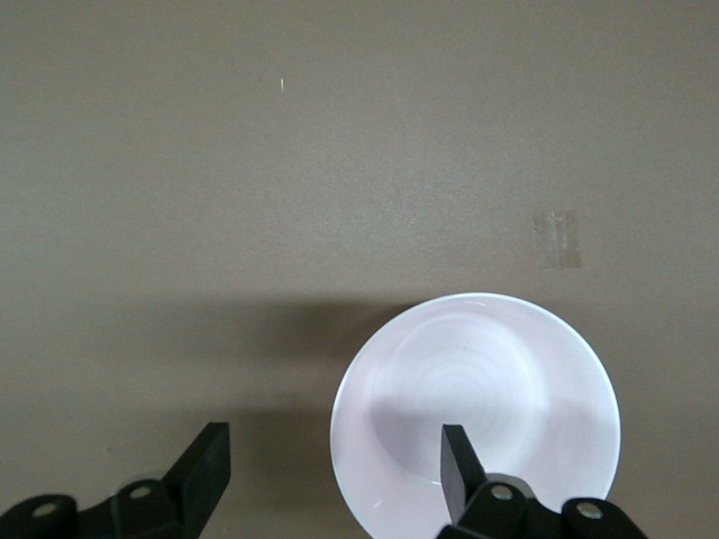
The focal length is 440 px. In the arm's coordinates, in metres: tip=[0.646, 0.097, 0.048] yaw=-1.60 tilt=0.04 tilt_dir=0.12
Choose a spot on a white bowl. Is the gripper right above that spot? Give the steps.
White bowl: pixel (490, 364)
Spot straight below the gripper: (339, 418)
Gap right in the image ≈ 0.075 m
Gap up in the image ≈ 0.013 m
Image right, in the arm's axes = (cos(yaw), sin(yaw)) = (cos(-1.60), sin(-1.60)) = (-0.029, -1.000)
Image up, in the arm's axes = (-sin(yaw), cos(yaw)) = (1.000, -0.029)
Move = gap right × image right + gap up × image up = 0.075 × (-0.029, -1.000) + 0.013 × (1.000, -0.029) = (0.011, -0.075) m
New position = tip + move = (0.646, 0.097) + (0.011, -0.075) = (0.657, 0.022) m
Length of the move = √(0.011² + (-0.075)²) = 0.076 m
Lined up (within 0.02 m)? 0.076 ≥ 0.02, so no
